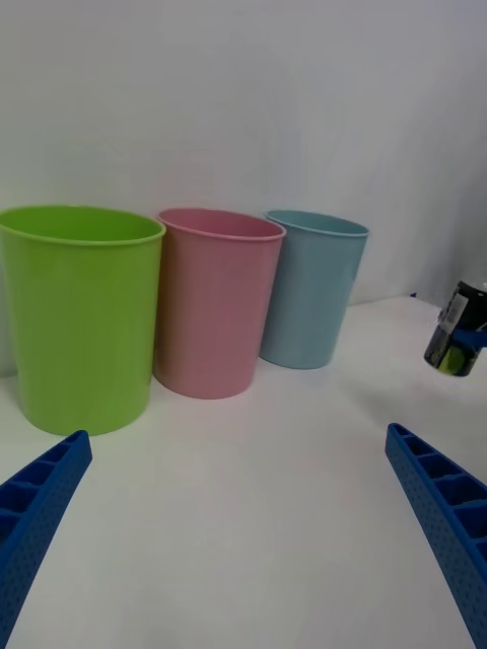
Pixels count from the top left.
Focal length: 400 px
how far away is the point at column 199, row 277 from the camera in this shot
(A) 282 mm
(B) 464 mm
(B)

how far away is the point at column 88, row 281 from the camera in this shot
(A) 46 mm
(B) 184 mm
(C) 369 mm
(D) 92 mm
(C)

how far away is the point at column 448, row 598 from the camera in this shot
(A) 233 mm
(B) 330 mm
(B)

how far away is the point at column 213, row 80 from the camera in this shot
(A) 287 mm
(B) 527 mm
(B)

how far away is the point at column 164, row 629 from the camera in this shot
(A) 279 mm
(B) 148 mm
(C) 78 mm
(A)

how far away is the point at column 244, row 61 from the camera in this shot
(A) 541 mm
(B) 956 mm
(A)

